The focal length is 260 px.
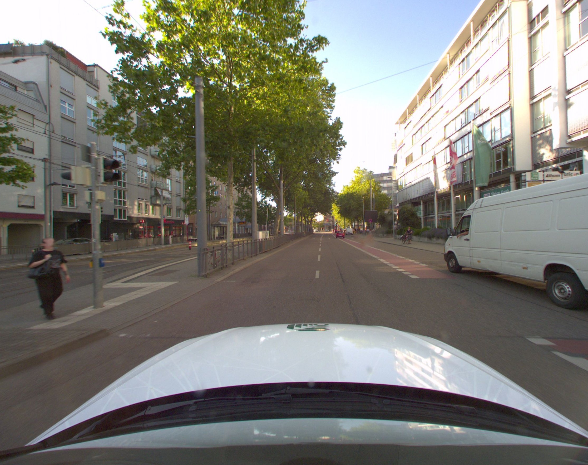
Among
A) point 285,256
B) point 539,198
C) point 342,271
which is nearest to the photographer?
point 539,198

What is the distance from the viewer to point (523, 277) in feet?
19.1

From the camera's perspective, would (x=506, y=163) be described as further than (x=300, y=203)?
No

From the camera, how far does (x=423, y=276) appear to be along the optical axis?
8.01 m

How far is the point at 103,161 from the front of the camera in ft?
18.1

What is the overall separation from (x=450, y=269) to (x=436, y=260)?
8.31ft

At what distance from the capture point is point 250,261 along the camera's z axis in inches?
477

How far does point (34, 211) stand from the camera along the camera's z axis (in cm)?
2723

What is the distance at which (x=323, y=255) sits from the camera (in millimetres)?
14669

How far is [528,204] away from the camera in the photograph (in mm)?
5667

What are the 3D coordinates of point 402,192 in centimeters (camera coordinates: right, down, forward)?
(2392, -870, 5513)

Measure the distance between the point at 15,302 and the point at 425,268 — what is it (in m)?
12.0

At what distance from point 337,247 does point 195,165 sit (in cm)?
1491

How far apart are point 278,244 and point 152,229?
3360 centimetres

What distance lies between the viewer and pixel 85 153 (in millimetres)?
5573

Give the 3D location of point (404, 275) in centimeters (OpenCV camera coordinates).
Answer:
(363, 138, 821)

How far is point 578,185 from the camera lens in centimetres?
456

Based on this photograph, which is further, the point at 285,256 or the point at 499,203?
the point at 285,256

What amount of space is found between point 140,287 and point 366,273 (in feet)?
22.4

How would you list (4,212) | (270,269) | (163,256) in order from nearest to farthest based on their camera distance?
1. (270,269)
2. (163,256)
3. (4,212)

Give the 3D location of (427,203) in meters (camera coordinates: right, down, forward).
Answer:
(25.03, -5.39, 46.50)

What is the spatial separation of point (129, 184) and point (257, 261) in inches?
1485

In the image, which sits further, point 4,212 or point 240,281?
point 4,212
